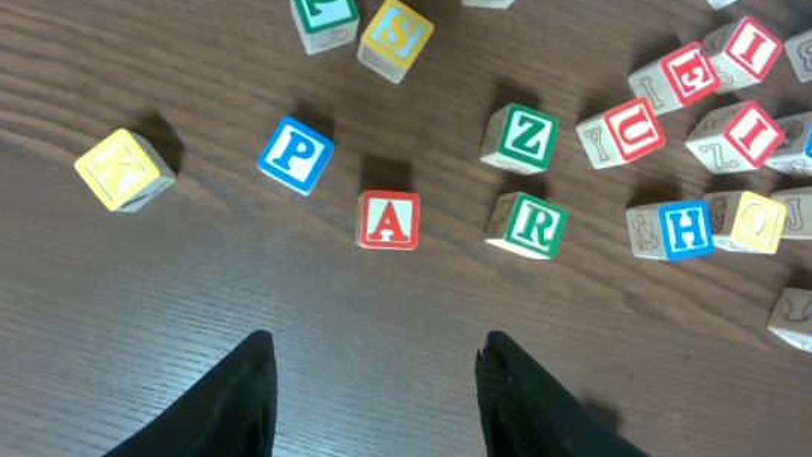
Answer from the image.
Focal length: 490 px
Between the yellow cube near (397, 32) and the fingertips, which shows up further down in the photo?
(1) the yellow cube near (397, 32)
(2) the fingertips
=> 2
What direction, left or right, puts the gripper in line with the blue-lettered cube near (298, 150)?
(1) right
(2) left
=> 2
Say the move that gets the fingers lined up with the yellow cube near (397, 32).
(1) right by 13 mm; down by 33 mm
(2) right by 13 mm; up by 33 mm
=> 2
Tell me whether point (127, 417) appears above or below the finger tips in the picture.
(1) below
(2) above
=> 1
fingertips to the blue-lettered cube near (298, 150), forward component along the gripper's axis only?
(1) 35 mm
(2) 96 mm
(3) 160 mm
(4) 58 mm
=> 3
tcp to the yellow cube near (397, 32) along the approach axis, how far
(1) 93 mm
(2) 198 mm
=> 2
